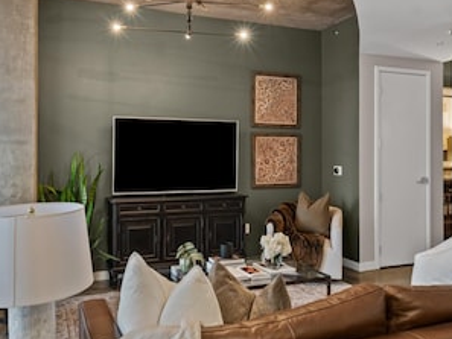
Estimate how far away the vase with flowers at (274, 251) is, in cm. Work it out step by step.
Edges: (276, 232), (276, 267)
Physical size ~ 28.4 cm
Size in pixels = 267 - 232 = 35 px
Focal length ~ 440 px
Depth = focal length * physical size / size in pixels = 440 * 28.4 / 35 = 357.0 cm
